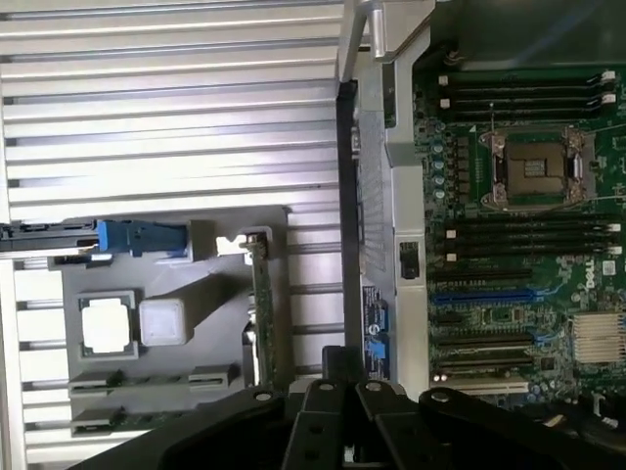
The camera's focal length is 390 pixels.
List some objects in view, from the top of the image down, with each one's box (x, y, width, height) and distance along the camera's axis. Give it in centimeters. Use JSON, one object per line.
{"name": "green computer motherboard", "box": [414, 67, 212, 340], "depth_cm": 35.3}
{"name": "gray fixture plate", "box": [62, 207, 229, 209], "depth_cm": 36.7}
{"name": "white plastic block", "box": [139, 299, 55, 48], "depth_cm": 22.9}
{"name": "silver heat sink", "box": [573, 312, 53, 51], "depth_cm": 35.1}

